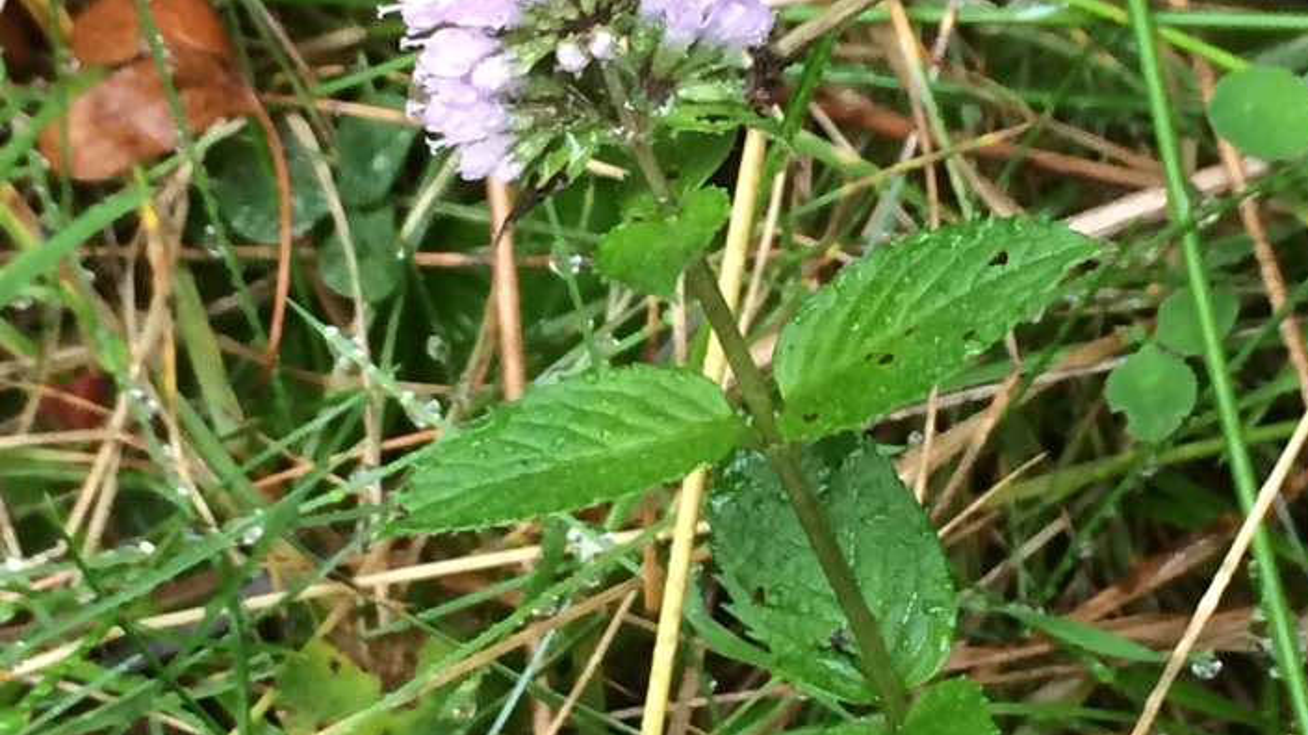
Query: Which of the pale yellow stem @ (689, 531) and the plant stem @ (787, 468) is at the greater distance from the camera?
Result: It would be the pale yellow stem.
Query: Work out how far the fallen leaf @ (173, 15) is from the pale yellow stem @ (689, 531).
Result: Estimated: 9.4 cm.
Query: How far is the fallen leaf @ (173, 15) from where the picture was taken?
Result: It's 26.5 cm away.
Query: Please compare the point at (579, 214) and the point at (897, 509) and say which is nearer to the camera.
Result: I'd say the point at (897, 509).
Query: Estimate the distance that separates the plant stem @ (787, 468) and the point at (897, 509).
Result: That's roughly 1.8 cm.
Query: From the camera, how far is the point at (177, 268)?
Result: Roughly 26.8 cm from the viewpoint.
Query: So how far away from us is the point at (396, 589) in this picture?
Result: Roughly 25.8 cm.
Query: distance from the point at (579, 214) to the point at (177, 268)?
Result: Roughly 5.0 cm.
